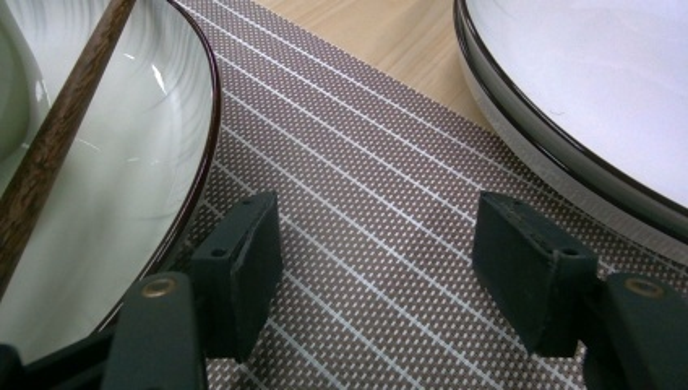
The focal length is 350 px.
distance the spot at (515, 46) and the spot at (571, 36)
(A) 216 mm
(B) 114 mm
(C) 60 mm
(D) 32 mm
(D)

Is the spot at (77, 190) in front of the spot at (515, 46), as seen from the camera?
(A) No
(B) Yes
(B)

Work out how far the spot at (571, 36) is from the camera's viewpoint.
(A) 75 mm
(B) 151 mm
(C) 37 mm
(B)

Report the depth value at the spot at (401, 93).
(A) 145 mm
(B) 100 mm
(C) 70 mm
(A)

Estimate how far from the lens the spot at (380, 265) is.
(A) 37 mm
(B) 63 mm
(C) 107 mm
(D) 181 mm
(C)

Less than 50 mm between the lens and the spot at (429, 229)?
(A) No
(B) Yes
(A)

